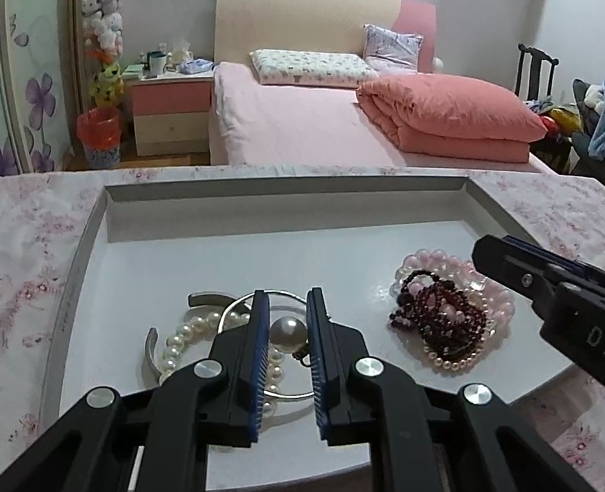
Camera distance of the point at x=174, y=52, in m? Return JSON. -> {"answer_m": 1.69}
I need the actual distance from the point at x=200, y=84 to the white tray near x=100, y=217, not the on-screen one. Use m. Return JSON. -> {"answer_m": 1.70}
